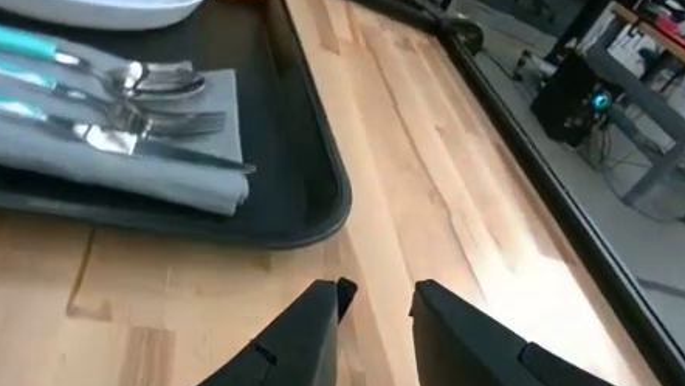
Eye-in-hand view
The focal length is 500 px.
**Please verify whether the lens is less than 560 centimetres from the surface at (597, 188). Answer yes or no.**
Yes.

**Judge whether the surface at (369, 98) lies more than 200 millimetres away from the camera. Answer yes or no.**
Yes.

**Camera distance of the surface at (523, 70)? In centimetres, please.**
Around 383.7 centimetres.

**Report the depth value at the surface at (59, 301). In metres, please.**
Around 0.200 metres.

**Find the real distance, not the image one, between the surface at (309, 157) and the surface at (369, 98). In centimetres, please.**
Around 15.9 centimetres.

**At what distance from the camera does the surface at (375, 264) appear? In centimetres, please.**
Around 30.1 centimetres.

